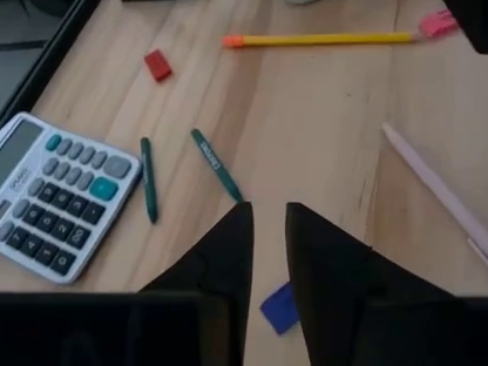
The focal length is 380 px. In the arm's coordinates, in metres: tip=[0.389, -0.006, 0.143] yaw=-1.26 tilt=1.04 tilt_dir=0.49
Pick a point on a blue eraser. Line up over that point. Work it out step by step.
Blue eraser: at (278, 306)
Going straight down, the gripper lands at: (335, 340)
Offset right in the image ≈ -0.031 m
Offset up in the image ≈ 0.019 m
Image right, in the arm's axes = (cos(yaw), sin(yaw)) = (cos(-1.26), sin(-1.26)) = (0.306, -0.952)
Image up, in the arm's axes = (-sin(yaw), cos(yaw)) = (0.952, 0.306)
Move = offset right × image right + offset up × image up = -0.031 × (0.306, -0.952) + 0.019 × (0.952, 0.306) = (0.009, 0.035) m
Target = tip + move = (0.389, -0.006) + (0.009, 0.035) = (0.398, 0.029) m
Length of the move = √(0.009² + 0.035²) = 0.036 m
Already lined up (within 0.02 m)? 0.036 ≥ 0.02, so no
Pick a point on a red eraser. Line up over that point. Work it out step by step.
Red eraser: at (156, 60)
Going straight down, the gripper lands at: (335, 340)
Offset right in the image ≈ -0.142 m
Offset up in the image ≈ 0.278 m
Image right, in the arm's axes = (cos(yaw), sin(yaw)) = (cos(-1.26), sin(-1.26)) = (0.306, -0.952)
Image up, in the arm's axes = (-sin(yaw), cos(yaw)) = (0.952, 0.306)
Move = offset right × image right + offset up × image up = -0.142 × (0.306, -0.952) + 0.278 × (0.952, 0.306) = (0.221, 0.220) m
Target = tip + move = (0.389, -0.006) + (0.221, 0.220) = (0.610, 0.214) m
Length of the move = √(0.221² + 0.220²) = 0.312 m
Already lined up (within 0.02 m)? 0.312 ≥ 0.02, so no
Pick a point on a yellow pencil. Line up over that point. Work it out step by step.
Yellow pencil: at (236, 41)
Going straight down, the gripper lands at: (335, 340)
Offset right in the image ≈ -0.053 m
Offset up in the image ≈ 0.270 m
Image right, in the arm's axes = (cos(yaw), sin(yaw)) = (cos(-1.26), sin(-1.26)) = (0.306, -0.952)
Image up, in the arm's axes = (-sin(yaw), cos(yaw)) = (0.952, 0.306)
Move = offset right × image right + offset up × image up = -0.053 × (0.306, -0.952) + 0.270 × (0.952, 0.306) = (0.241, 0.133) m
Target = tip + move = (0.389, -0.006) + (0.241, 0.133) = (0.630, 0.127) m
Length of the move = √(0.241² + 0.133²) = 0.275 m
Already lined up (within 0.02 m)? 0.275 ≥ 0.02, so no
